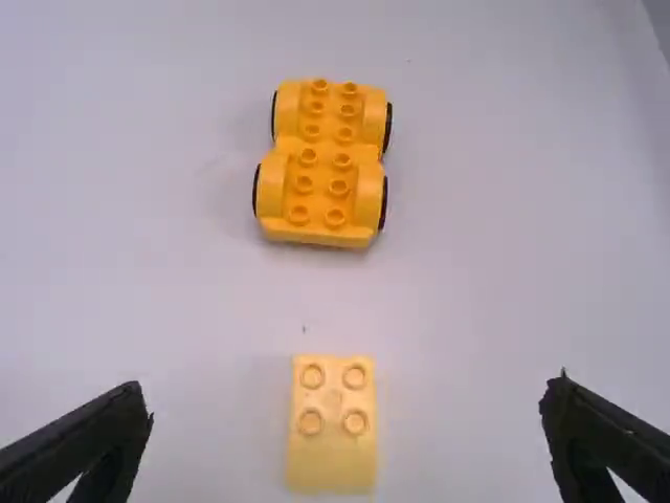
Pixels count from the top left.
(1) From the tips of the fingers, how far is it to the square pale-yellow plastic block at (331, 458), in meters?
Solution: ~0.057 meters
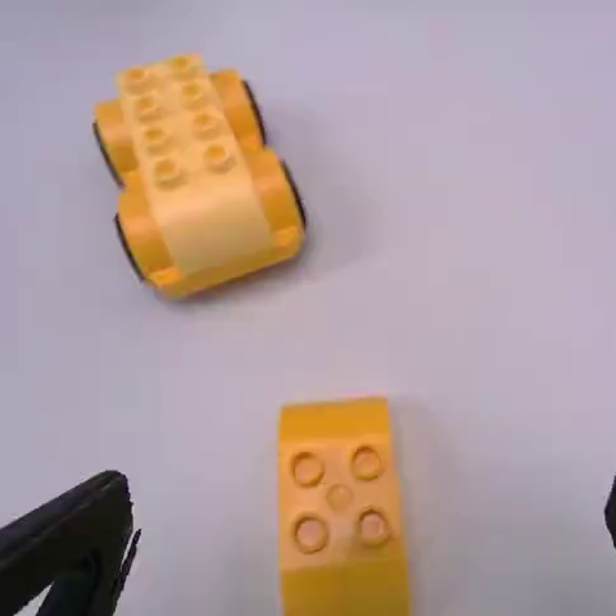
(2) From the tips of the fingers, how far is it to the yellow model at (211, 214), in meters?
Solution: ~0.103 meters
